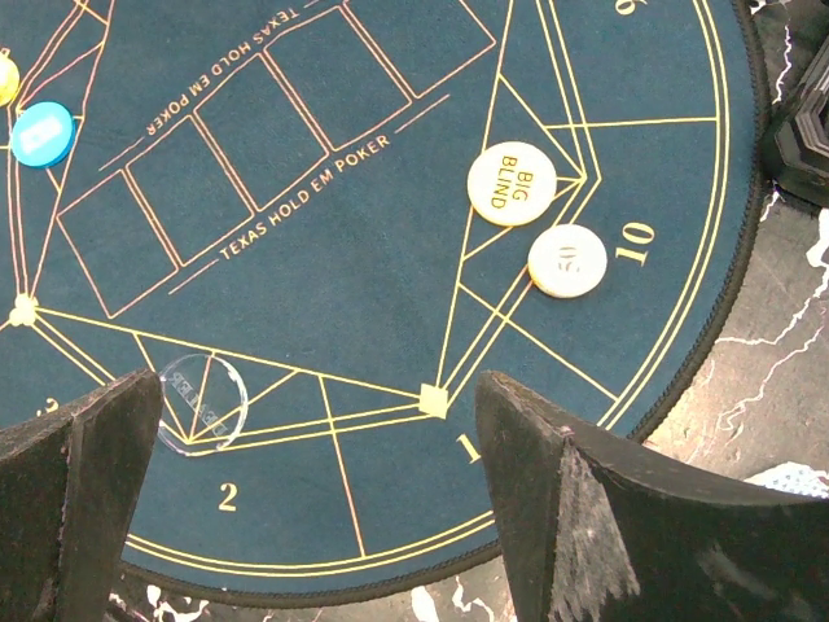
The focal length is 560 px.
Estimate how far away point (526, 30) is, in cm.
34.3
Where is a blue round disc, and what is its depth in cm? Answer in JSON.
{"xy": [42, 136], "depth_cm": 40.3}
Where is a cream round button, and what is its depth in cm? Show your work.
Position in the image: (512, 175)
Endpoints: (468, 184), (556, 184)
Apparent span = 556 - 468 = 88 px
Physical span ≈ 5.0 cm
Depth = focal length × physical span / apparent span = 560 × 5.0 / 88 = 31.8 cm
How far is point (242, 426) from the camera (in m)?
0.350
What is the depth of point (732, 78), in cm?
31.3
